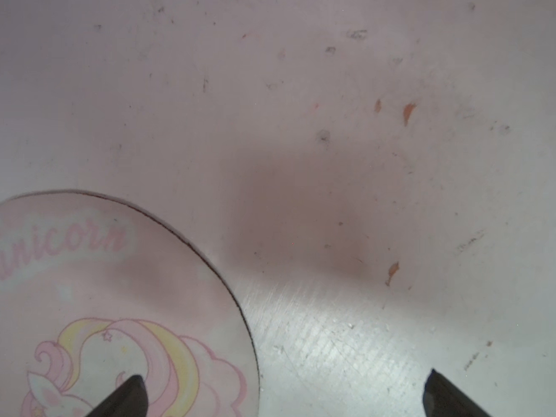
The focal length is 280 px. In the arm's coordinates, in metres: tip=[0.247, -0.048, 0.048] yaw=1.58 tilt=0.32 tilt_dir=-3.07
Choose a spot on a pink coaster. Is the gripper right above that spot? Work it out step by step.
Pink coaster: pixel (71, 298)
Where the gripper would land: (283, 330)
Offset right in the image ≈ -0.104 m
Offset up in the image ≈ 0.014 m
Image right, in the arm's axes = (cos(yaw), sin(yaw)) = (cos(1.58), sin(1.58)) = (-0.009, 1.000)
Image up, in the arm's axes = (-sin(yaw), cos(yaw)) = (-1.000, -0.009)
Move = offset right × image right + offset up × image up = -0.104 × (-0.009, 1.000) + 0.014 × (-1.000, -0.009) = (-0.013, -0.104) m
New position = tip + move = (0.247, -0.048) + (-0.013, -0.104) = (0.234, -0.152) m
Distance to move = √((-0.013)² + (-0.104)²) = 0.105 m
Lined up (within 0.02 m)? 0.105 ≥ 0.02, so no
